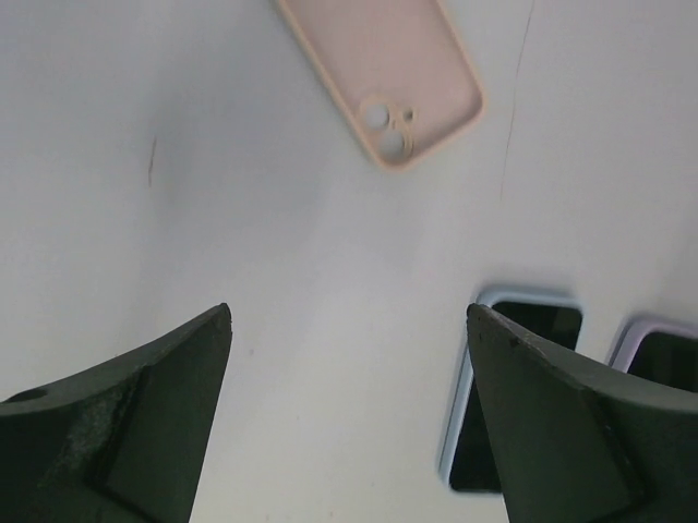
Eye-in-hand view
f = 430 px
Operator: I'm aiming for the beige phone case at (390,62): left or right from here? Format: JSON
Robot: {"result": "right"}
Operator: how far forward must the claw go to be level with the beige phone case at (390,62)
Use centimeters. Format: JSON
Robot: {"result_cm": 15.8}
